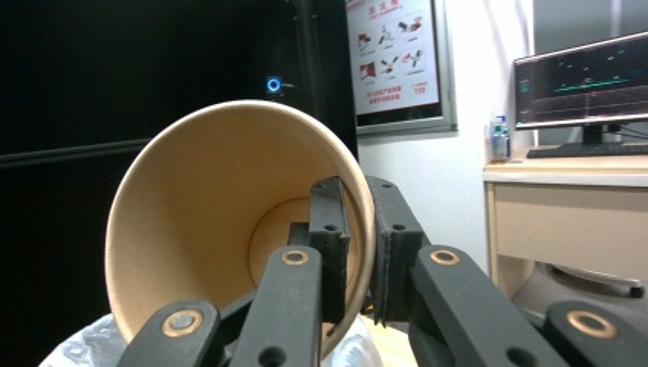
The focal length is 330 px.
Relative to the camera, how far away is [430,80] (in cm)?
154.4

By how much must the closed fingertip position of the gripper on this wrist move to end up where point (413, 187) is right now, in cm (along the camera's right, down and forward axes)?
(47.4, 0.8, 165.0)

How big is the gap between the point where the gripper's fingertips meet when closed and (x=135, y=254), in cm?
8.0

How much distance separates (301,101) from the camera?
172.0cm

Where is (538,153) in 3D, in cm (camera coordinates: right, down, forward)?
(100.1, -14.2, 152.4)

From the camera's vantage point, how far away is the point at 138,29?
122.9cm

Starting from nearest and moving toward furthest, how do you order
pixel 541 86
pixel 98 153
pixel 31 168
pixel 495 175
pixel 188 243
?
1. pixel 188 243
2. pixel 31 168
3. pixel 98 153
4. pixel 495 175
5. pixel 541 86

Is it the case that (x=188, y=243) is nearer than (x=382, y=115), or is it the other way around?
(x=188, y=243)

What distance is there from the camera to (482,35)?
1431 mm

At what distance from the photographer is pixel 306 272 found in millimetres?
67

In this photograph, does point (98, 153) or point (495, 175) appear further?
point (495, 175)

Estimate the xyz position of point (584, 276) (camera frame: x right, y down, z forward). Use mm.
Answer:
(1349, 472, 1692)

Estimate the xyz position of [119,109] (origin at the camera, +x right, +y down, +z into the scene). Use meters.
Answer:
(-0.739, -0.274, 1.203)

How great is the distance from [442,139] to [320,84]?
0.662 metres

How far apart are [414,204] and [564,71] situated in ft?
3.027

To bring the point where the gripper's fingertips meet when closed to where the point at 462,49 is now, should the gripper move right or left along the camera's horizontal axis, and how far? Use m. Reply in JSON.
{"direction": "right", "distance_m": 0.599}

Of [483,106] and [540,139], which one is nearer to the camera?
[483,106]

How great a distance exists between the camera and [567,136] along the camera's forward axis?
1.773 m

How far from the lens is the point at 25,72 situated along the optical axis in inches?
40.61

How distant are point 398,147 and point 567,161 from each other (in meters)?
0.745

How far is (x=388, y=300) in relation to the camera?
0.266 feet

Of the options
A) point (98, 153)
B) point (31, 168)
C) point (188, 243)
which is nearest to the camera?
point (188, 243)

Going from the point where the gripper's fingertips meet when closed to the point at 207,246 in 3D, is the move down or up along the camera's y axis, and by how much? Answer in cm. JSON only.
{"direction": "down", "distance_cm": 2.4}

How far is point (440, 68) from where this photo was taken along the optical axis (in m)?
1.491

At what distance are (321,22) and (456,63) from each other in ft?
2.215

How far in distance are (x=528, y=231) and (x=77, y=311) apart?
1.791 meters

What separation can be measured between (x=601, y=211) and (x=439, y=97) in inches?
30.37
